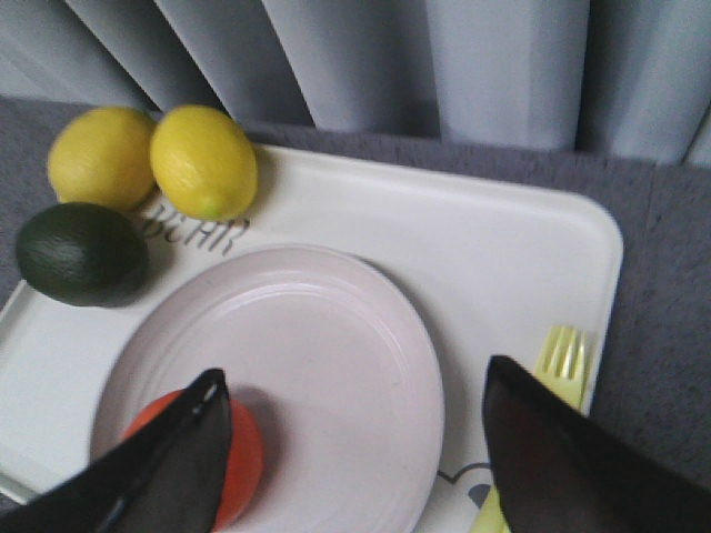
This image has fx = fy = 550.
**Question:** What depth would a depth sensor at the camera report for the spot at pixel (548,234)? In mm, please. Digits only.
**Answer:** 315

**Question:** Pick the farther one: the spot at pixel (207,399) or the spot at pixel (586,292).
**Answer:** spot at pixel (586,292)

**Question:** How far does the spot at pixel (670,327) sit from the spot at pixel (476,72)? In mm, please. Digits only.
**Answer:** 175

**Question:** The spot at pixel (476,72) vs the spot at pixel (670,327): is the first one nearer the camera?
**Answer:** No

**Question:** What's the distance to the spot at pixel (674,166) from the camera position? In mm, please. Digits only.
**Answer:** 320

